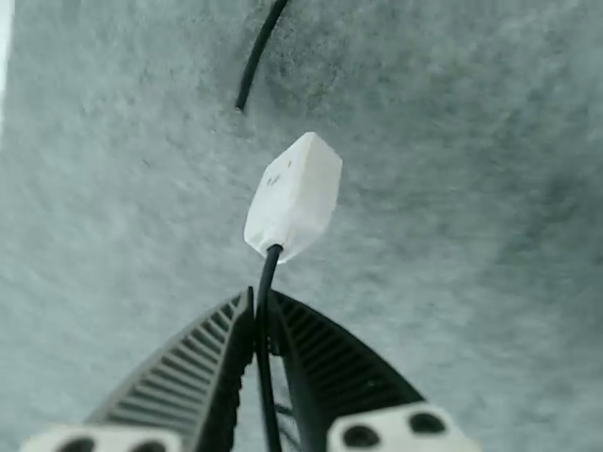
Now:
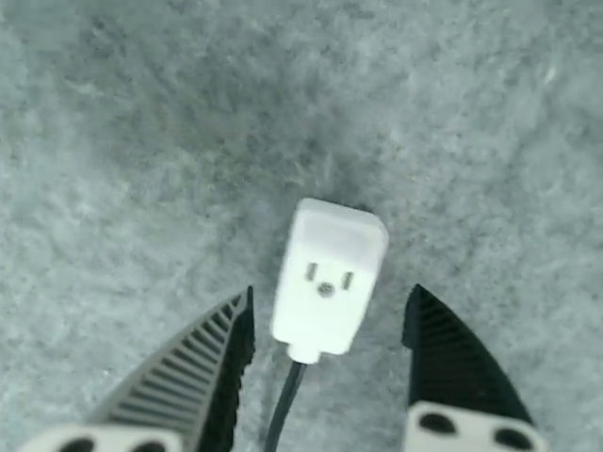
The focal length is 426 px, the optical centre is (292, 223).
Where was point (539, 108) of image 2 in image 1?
out of view
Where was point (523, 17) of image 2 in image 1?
out of view
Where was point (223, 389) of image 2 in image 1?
on the gripper
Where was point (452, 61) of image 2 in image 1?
out of view
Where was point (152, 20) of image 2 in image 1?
out of view
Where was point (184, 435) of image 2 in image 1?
on the gripper
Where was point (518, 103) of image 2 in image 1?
out of view
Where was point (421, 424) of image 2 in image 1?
on the gripper
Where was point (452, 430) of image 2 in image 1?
on the gripper
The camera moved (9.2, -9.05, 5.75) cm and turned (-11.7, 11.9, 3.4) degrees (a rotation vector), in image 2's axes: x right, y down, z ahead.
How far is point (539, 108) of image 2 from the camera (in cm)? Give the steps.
Same point in image 1: out of view, so can't triangulate
Depth ~ 12.8 cm
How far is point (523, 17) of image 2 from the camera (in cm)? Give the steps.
Same point in image 1: out of view, so can't triangulate
Depth ~ 11.7 cm
